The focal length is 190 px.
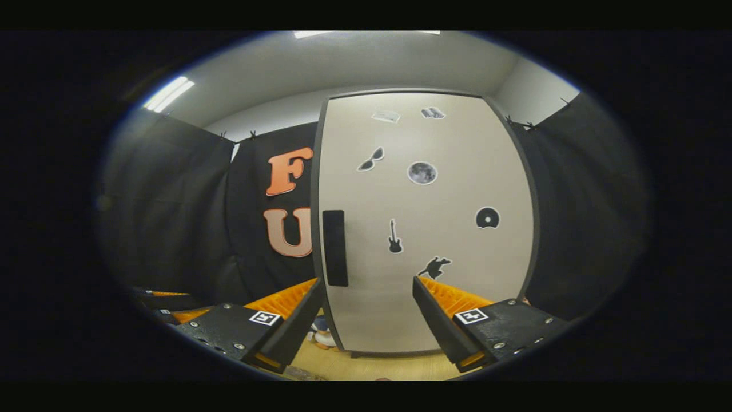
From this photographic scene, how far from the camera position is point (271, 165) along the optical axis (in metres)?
1.039

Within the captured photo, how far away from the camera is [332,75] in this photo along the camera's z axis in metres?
1.447

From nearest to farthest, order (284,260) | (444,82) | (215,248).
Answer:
(215,248) → (284,260) → (444,82)

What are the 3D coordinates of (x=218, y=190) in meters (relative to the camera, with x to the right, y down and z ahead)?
(-0.927, -0.141, 0.857)

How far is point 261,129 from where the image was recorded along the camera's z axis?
1682 millimetres

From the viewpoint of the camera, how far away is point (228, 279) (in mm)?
742

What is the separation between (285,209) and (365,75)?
181.3 cm

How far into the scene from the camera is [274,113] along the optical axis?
1.705 m

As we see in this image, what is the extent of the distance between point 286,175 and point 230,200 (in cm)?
47.8

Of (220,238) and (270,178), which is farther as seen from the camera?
(270,178)

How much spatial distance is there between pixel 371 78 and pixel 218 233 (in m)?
2.166

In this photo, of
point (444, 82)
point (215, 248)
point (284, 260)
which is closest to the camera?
point (215, 248)

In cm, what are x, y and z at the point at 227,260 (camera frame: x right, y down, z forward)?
(-77.1, 31.1, 76.0)

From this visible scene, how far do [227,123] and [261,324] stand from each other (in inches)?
102.43

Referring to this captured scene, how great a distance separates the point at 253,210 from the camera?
1.027 m

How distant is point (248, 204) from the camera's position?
102.4 cm

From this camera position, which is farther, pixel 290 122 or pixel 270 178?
pixel 290 122

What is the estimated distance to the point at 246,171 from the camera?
105.6 cm

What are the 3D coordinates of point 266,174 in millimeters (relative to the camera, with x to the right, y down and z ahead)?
(-647, -268, 1033)

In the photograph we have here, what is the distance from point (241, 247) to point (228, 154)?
2.638ft

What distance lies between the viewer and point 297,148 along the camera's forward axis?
104.3cm

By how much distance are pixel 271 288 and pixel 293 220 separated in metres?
0.581

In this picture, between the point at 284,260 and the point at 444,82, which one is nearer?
the point at 284,260
